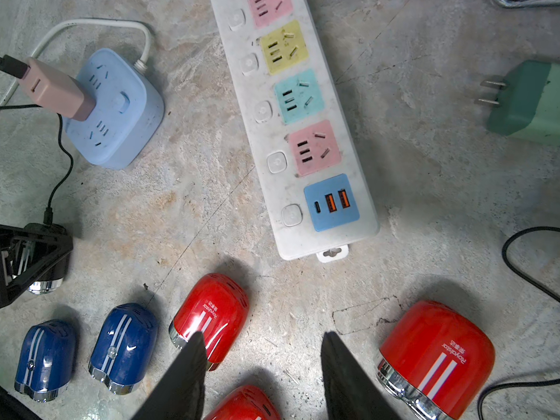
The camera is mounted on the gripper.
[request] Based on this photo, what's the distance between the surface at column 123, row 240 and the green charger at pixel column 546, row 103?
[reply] Looks like 36.7 centimetres.
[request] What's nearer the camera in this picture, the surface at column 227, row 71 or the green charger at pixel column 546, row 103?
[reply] The green charger at pixel column 546, row 103, it seems.
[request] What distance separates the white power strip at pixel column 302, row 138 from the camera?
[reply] Its depth is about 20.0 centimetres.
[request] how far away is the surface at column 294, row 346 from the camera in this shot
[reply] 22.4 centimetres.
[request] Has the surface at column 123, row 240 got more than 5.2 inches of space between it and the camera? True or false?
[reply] True.
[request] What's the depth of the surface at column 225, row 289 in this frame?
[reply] Somewhere near 21.2 centimetres.
